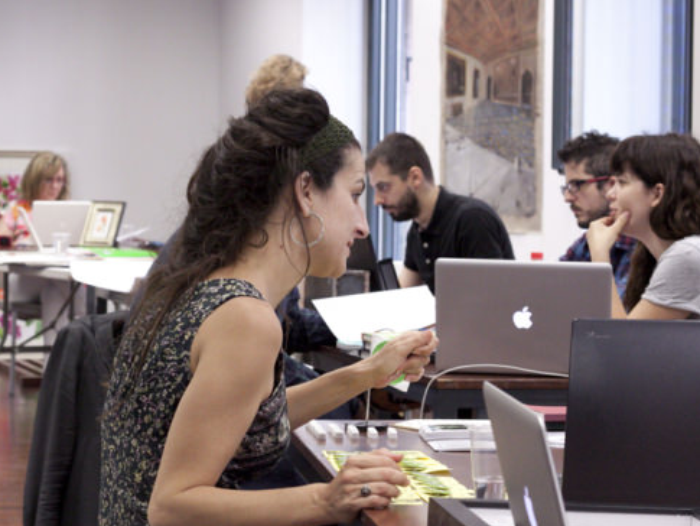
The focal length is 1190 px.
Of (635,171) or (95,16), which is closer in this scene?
(635,171)

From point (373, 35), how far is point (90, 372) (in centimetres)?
609

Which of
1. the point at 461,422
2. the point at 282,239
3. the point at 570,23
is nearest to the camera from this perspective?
the point at 282,239

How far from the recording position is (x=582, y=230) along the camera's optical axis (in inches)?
213

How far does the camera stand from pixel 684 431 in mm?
1496

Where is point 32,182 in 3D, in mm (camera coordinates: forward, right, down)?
(8091, -2153, -543)

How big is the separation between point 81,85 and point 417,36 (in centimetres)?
357

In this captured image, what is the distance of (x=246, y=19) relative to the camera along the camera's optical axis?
8985 millimetres

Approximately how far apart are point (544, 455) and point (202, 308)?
724mm

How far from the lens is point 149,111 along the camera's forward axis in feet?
31.2

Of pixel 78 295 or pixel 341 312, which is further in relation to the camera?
pixel 78 295

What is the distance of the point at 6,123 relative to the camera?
30.0 ft

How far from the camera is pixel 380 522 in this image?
5.16 ft

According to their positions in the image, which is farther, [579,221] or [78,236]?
[78,236]

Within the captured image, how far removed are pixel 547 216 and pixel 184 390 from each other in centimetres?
420

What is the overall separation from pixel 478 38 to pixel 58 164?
3.33 metres

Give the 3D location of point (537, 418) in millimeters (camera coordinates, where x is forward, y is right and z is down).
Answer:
(1056, 166, 137)

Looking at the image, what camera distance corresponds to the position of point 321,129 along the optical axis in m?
1.86

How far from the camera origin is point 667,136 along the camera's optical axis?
3535 millimetres

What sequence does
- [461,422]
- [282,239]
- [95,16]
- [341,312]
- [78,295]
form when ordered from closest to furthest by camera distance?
[282,239] → [461,422] → [341,312] → [78,295] → [95,16]

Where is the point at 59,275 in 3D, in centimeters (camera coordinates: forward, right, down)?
(632, -154, 6)

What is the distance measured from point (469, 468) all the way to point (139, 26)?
805cm

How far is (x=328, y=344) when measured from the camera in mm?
3511
